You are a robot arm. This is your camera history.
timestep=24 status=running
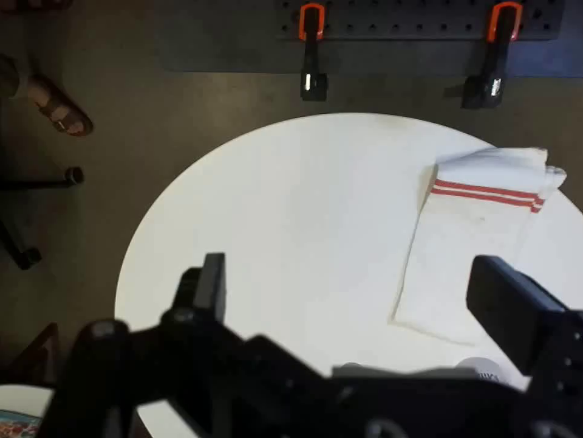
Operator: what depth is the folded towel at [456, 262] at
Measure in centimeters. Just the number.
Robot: 72.8
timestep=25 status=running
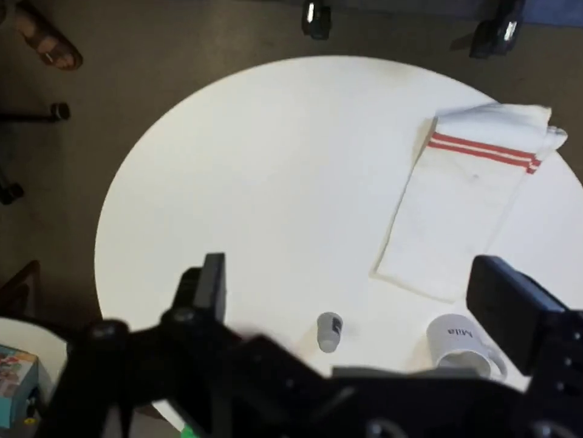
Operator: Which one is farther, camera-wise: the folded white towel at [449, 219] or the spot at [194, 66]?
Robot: spot at [194, 66]
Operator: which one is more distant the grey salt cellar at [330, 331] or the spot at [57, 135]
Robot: spot at [57, 135]
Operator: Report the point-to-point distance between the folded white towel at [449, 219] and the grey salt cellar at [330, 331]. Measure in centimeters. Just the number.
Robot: 27.2
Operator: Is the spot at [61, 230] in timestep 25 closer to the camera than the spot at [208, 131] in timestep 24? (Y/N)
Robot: N
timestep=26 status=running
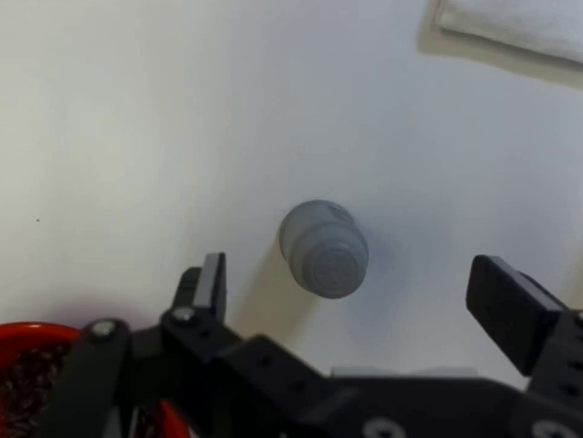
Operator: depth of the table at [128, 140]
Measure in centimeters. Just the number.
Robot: 26.0
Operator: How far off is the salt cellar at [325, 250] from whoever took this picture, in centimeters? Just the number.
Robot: 19.4
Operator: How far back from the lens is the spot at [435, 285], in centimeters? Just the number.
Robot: 27.6
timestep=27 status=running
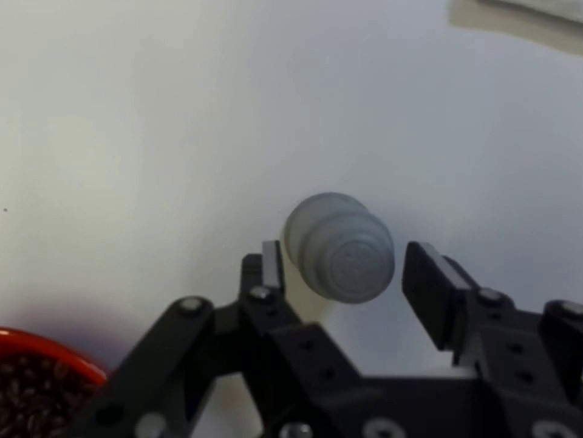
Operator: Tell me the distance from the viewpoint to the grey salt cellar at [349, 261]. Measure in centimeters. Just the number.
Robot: 16.1
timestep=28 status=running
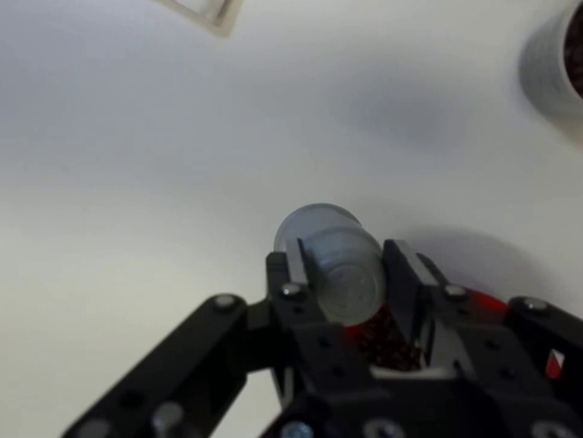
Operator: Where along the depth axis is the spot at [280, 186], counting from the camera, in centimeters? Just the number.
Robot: 36.0
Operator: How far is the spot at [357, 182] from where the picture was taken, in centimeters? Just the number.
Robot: 35.3
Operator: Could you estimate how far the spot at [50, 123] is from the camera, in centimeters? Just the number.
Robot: 37.8
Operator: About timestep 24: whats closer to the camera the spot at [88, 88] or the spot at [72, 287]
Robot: spot at [88, 88]
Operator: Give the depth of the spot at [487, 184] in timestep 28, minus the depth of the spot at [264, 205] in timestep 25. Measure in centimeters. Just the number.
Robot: -43.0
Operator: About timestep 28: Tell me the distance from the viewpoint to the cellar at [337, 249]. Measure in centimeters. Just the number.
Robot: 16.3
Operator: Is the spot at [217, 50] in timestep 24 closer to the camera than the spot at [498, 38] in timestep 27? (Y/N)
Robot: N
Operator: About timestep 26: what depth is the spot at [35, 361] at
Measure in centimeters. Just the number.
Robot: 26.3
